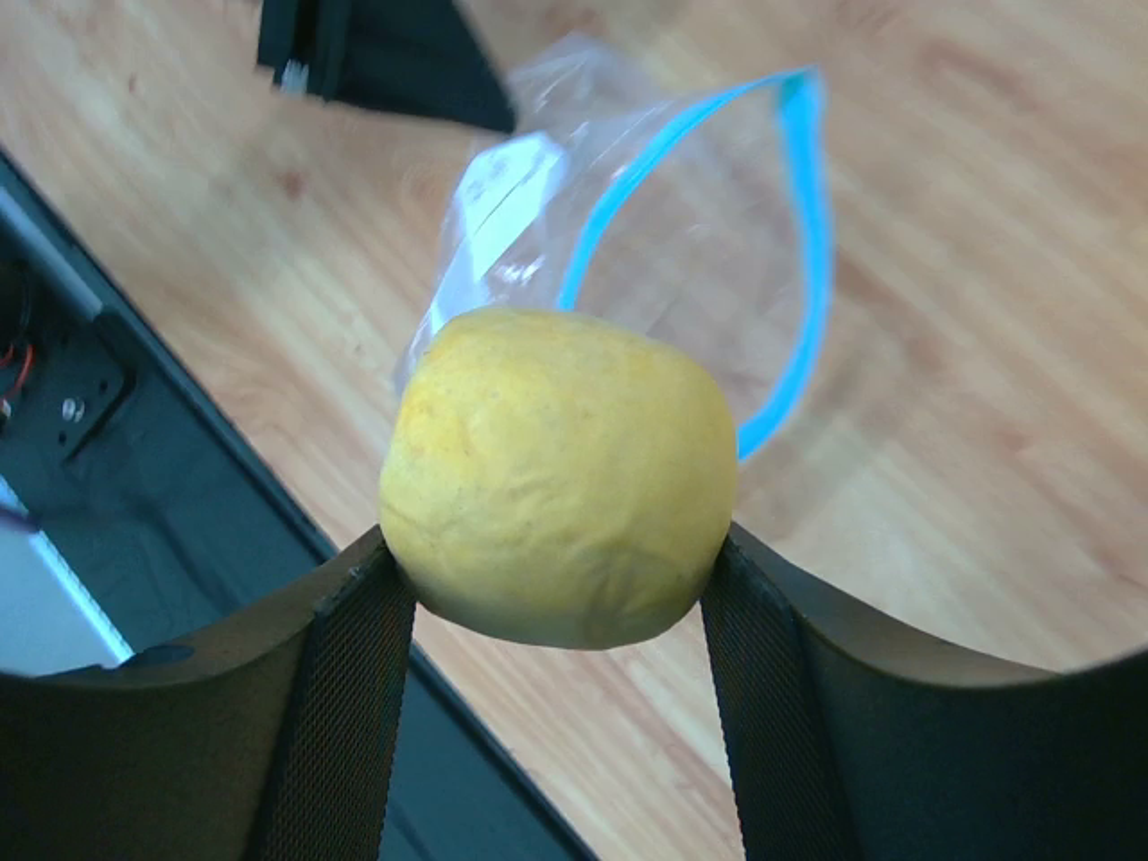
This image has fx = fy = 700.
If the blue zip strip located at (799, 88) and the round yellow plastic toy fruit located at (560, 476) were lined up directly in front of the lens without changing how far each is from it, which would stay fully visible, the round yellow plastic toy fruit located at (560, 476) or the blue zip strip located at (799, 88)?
the round yellow plastic toy fruit
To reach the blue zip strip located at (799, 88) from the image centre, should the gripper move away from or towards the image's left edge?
away from
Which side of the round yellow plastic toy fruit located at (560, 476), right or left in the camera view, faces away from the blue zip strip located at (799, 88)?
left
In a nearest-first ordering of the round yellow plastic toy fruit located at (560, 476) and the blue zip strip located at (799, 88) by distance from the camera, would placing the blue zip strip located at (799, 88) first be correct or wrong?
wrong
